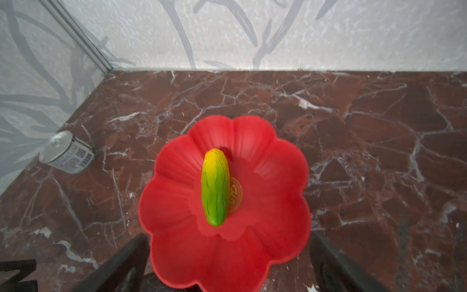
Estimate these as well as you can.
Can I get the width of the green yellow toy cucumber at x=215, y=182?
43 mm
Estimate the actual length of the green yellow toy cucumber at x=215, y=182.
116 mm
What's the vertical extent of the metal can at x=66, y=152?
62 mm
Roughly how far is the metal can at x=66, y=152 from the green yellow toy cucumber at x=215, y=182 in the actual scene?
337 mm
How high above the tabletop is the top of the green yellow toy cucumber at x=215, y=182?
52 mm
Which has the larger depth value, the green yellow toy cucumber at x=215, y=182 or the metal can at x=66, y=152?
The metal can
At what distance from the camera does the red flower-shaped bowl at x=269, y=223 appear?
239 mm
